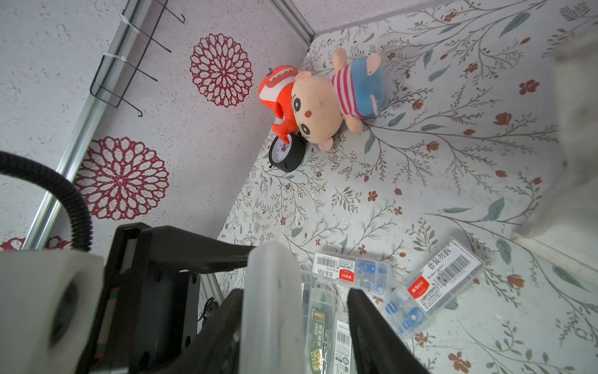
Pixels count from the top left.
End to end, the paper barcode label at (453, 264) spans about 8 cm.
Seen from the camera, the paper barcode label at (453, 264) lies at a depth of 23 cm.
